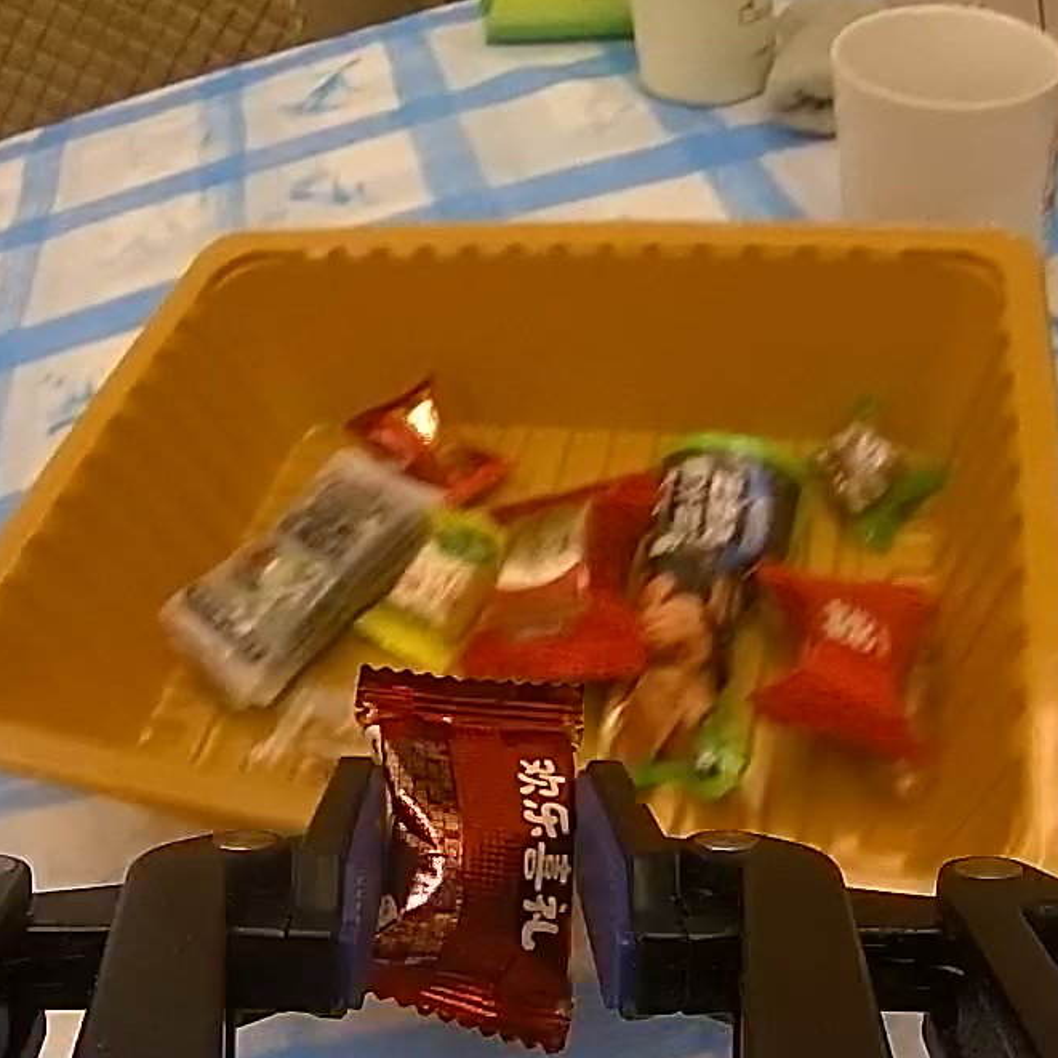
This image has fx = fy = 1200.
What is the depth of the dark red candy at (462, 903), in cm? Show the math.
Actual size: about 4.2 cm
Opposite edges: (459, 1027), (470, 681)
Size in the image = sqrt((470 - 459)^2 + (1027 - 681)^2) = 346 px
Distance from the camera = focal length * actual size / size in the image = 1200 * 4.2 / 346 = 14.6 cm
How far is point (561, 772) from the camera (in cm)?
13.9
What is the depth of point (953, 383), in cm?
33.4
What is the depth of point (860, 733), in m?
0.274
